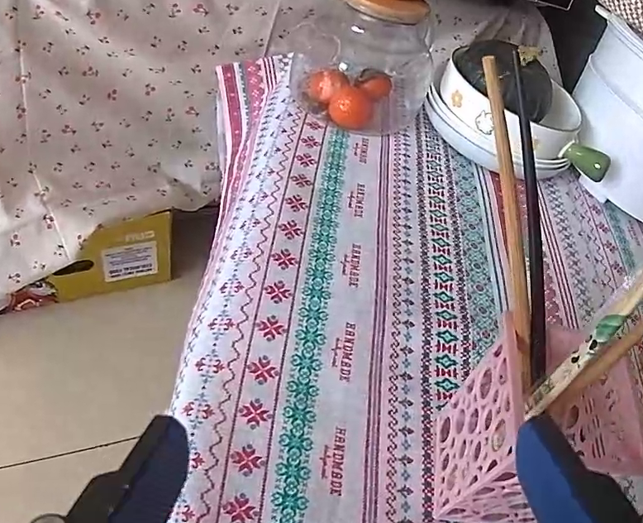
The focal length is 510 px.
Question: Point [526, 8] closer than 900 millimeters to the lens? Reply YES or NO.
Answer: YES

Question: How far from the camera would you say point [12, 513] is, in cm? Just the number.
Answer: 43.5

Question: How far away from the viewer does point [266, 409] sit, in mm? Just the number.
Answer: 270

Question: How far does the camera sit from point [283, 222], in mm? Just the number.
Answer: 364

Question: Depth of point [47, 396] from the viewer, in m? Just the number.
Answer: 0.538

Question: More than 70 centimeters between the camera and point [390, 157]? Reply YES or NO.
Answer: NO

